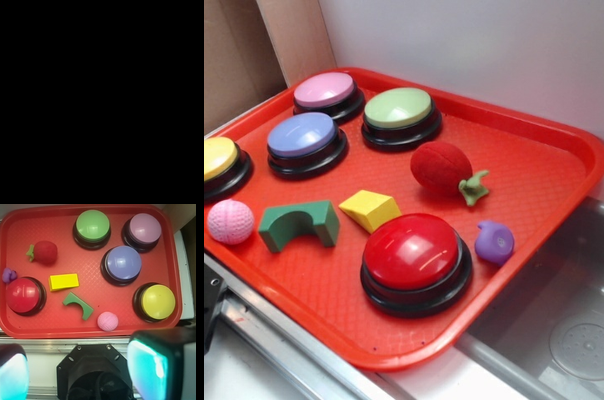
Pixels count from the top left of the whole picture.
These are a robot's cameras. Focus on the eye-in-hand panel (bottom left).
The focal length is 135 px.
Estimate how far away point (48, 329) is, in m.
0.30
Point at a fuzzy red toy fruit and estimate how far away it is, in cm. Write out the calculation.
Position in the image: (45, 252)
Opposite edges: (40, 261), (44, 240)
Size in the image = sqrt((44 - 40)^2 + (261 - 240)^2) = 21 px
Physical size ≈ 4.5 cm
Distance from the camera = focal length * physical size / size in the image = 135 * 4.5 / 21 = 28.9 cm
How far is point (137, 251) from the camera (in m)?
0.31
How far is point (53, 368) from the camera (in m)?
0.30
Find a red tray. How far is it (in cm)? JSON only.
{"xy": [5, 237], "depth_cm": 30.7}
